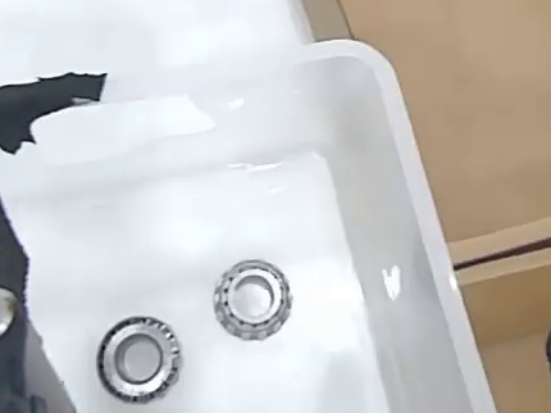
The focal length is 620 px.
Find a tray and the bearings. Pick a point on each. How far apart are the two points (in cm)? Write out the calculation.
Tray: at (369, 198), depth ≈ 28.8 cm
Bearings: at (139, 359), depth ≈ 28.2 cm
Gap across the image ≈ 13.0 cm
Depth gap = 28.8 − 28.2 = 0.6 cm
Straight-line distance = √(gap across the image² + depth gap²) = √(13.0² + 0.6²) = 13.0 cm
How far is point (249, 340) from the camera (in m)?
0.30
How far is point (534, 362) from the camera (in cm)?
29.9
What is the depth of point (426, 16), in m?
0.37
